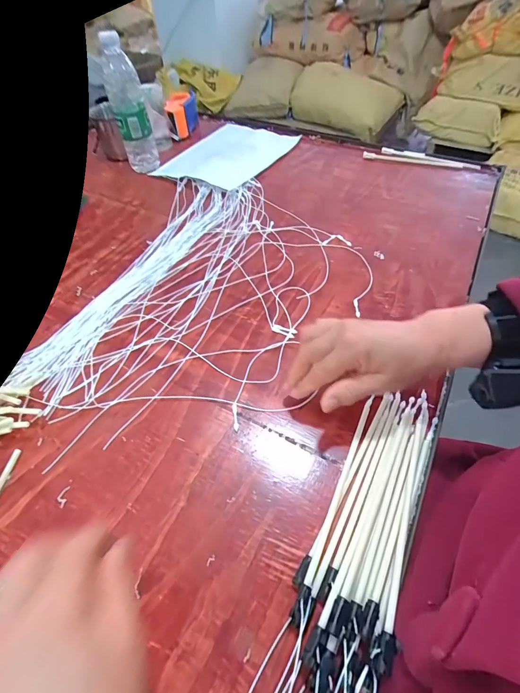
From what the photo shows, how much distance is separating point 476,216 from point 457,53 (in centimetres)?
197.8

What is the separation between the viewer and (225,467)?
0.339 metres

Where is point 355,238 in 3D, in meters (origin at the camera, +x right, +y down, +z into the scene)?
(0.153, -0.172, 0.552)

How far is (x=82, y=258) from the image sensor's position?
545 mm

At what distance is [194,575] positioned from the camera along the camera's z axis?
0.287 m

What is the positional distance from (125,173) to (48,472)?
61.4 centimetres

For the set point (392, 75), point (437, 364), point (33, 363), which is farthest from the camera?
point (392, 75)

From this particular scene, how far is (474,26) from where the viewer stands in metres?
1.788

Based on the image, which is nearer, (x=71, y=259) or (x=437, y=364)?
(x=437, y=364)

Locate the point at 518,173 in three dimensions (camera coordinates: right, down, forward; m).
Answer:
(1.173, -0.787, 1.565)

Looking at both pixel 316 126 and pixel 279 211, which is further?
pixel 316 126

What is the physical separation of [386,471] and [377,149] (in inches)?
26.49

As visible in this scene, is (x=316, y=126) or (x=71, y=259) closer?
(x=71, y=259)

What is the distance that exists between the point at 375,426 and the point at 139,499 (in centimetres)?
24.2

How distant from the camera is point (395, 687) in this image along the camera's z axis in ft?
0.726

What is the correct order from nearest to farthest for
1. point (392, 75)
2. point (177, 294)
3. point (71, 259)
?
1. point (177, 294)
2. point (71, 259)
3. point (392, 75)

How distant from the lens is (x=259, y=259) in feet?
1.739

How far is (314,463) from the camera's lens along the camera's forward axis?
338mm

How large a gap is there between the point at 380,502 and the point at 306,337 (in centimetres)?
16.8

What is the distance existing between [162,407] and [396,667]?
28.9 centimetres

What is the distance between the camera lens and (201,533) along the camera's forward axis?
305 millimetres

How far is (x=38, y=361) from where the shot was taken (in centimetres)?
41.7

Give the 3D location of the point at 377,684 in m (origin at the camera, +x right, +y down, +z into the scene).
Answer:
(0.080, 0.230, 0.235)
